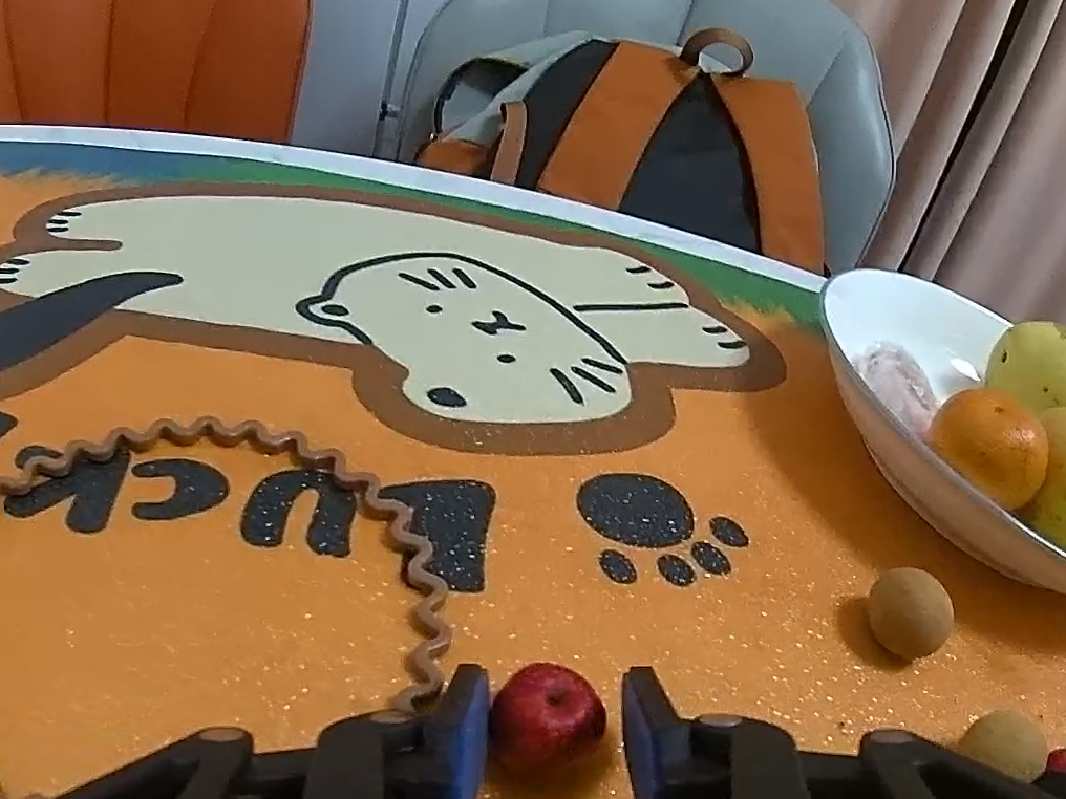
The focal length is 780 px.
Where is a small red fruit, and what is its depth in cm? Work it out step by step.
Position in the image: (547, 719)
Endpoints: (511, 674), (569, 765)
Size in pixels = sqrt((569 - 511)**2 + (765 - 674)**2) = 108 px
Actual size ~ 2.1 cm
Distance from the camera = focal length * actual size / size in pixels = 780 * 2.1 / 108 = 15.2 cm
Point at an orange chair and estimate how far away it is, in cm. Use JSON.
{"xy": [106, 1], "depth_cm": 62.9}
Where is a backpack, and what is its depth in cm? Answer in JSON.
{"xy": [652, 127], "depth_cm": 59.4}
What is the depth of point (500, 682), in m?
0.175
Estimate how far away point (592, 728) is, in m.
0.146
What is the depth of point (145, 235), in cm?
27.5
